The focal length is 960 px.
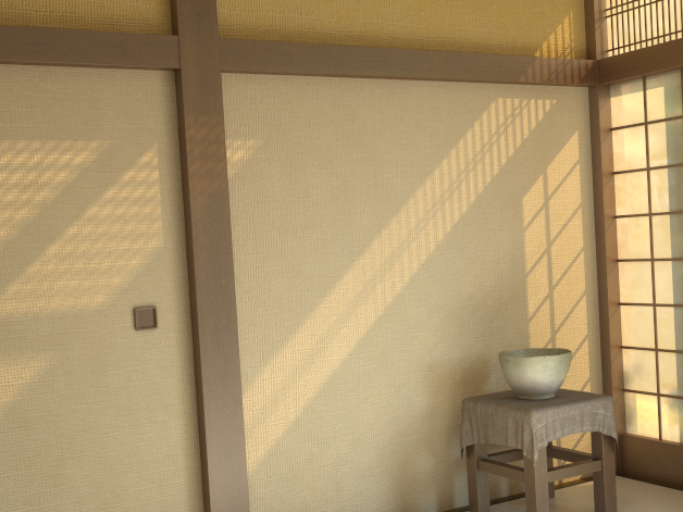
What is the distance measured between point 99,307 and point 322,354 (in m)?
1.12

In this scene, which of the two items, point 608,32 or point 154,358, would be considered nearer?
point 154,358

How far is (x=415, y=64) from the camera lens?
487cm

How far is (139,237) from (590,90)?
2.80 metres

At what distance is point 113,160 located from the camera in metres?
4.14

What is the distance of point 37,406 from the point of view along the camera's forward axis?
3.95 metres

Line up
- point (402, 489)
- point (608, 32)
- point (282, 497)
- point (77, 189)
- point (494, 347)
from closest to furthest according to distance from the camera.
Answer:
point (77, 189) → point (282, 497) → point (402, 489) → point (494, 347) → point (608, 32)

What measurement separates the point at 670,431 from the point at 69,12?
376 centimetres

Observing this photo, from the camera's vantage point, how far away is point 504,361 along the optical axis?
4717 mm

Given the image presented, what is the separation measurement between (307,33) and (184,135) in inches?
33.3

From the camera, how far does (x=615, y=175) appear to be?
5543 mm

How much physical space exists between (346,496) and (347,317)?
87 centimetres

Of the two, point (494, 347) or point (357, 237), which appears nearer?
point (357, 237)

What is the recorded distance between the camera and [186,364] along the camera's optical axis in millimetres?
4288

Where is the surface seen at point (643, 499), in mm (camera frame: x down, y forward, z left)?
(1259, 4958, -1559)

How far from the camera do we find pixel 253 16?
14.7ft

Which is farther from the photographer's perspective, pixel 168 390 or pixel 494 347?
pixel 494 347

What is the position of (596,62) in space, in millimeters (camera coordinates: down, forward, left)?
(-1090, 5492, -1438)

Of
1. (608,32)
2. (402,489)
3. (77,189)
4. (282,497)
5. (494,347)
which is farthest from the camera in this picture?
(608,32)

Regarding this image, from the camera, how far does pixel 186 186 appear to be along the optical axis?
4251 millimetres

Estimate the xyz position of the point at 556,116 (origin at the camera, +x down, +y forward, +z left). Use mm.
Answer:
(-777, 5432, -1200)

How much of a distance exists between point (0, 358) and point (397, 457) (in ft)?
6.61

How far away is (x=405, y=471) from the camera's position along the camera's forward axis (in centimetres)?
487
